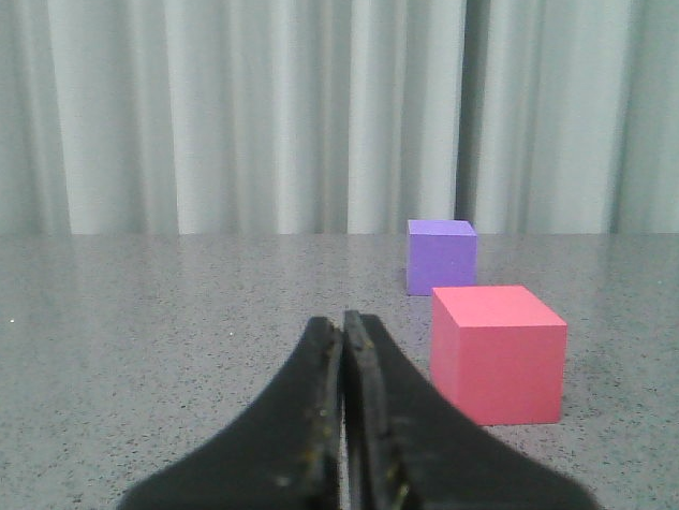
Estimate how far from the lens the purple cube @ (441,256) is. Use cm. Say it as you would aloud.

forty-eight centimetres

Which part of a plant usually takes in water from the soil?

The roots

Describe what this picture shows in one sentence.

A dark gripper reaches over a speckled grey surface with a red-pink cube and a purple cube on it, in front of a pale grey curtain.

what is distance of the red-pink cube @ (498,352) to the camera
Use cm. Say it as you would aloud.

twenty-nine centimetres

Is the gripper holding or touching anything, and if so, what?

The gripper doesn't appear to be holding or touching anything.

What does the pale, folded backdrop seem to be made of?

It seems to be made of fabric.

